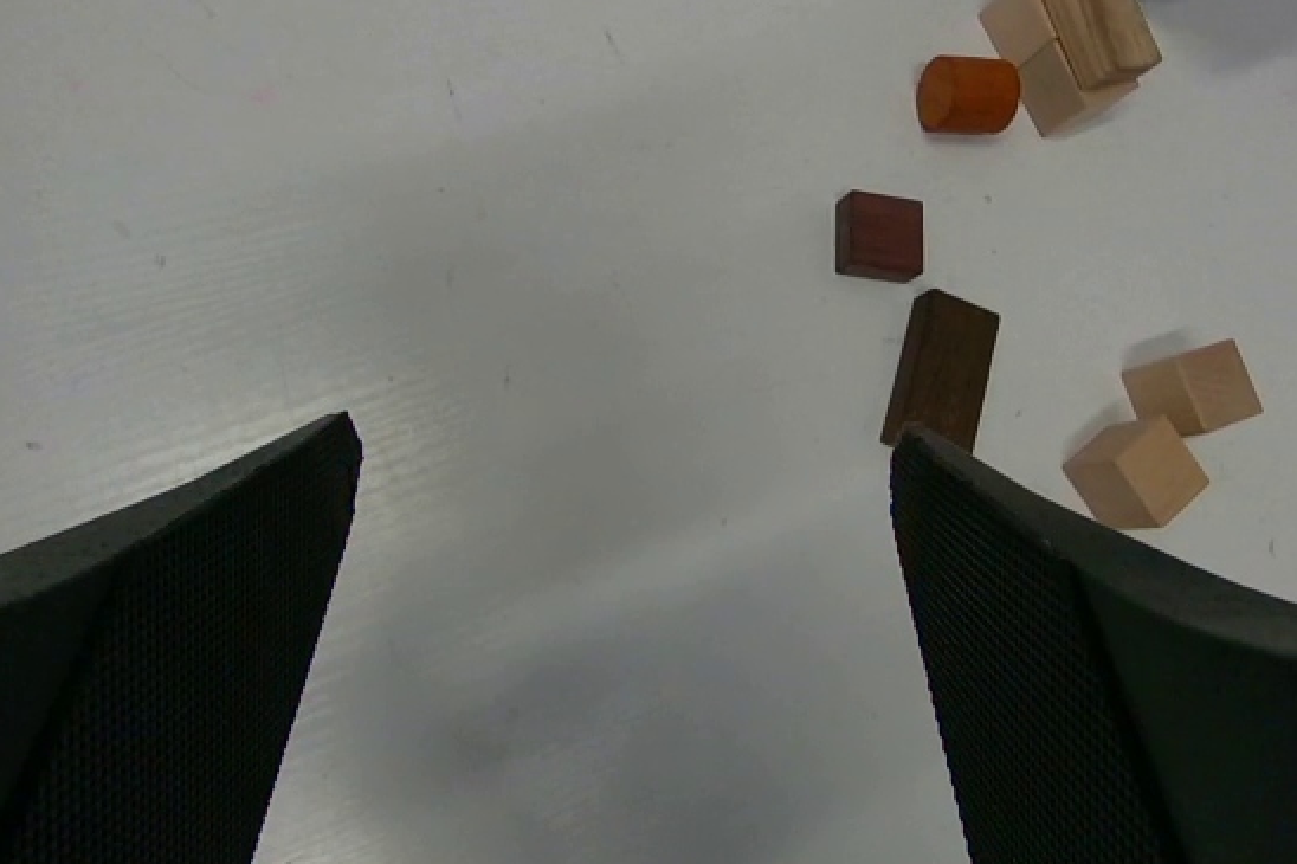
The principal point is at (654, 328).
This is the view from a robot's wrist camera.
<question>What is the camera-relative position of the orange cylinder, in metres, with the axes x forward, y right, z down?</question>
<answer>(0.349, 0.120, -0.088)</answer>
